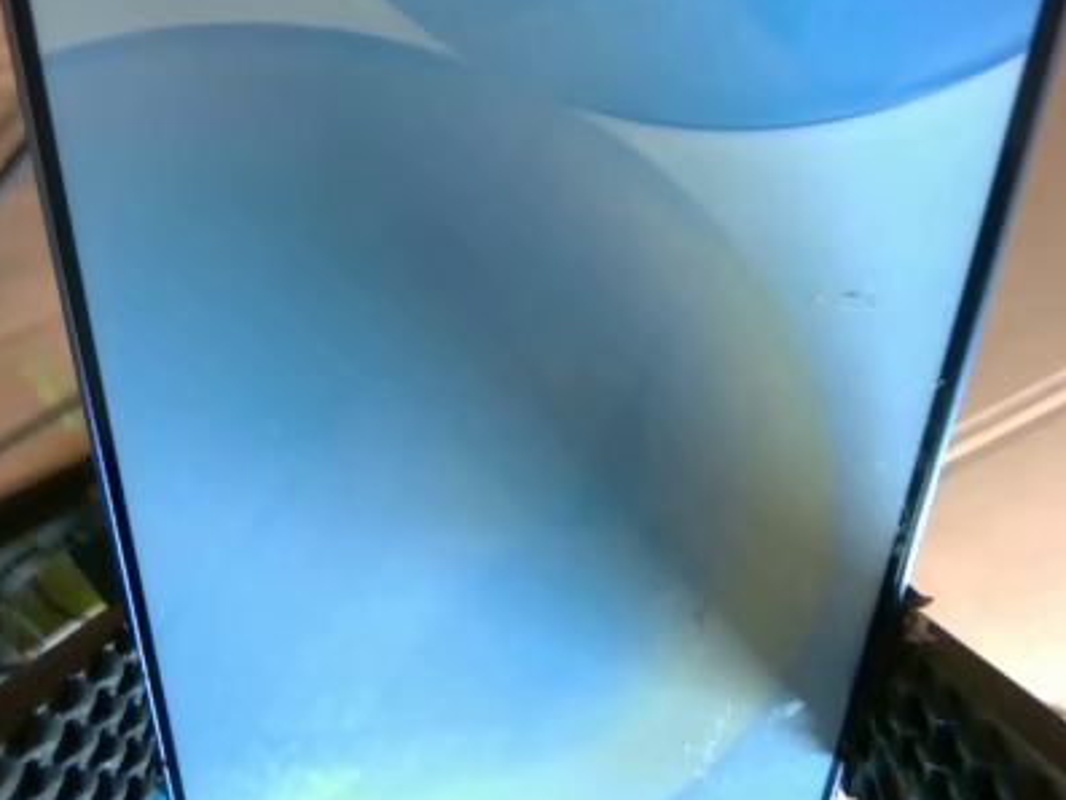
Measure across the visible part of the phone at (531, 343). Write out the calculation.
True span ≈ 7.3 cm
Edges: (76, 343), (970, 343)
Apparent span = 970 − 76 = 894 px
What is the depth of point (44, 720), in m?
0.070
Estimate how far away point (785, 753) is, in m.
0.091
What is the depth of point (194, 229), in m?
0.068
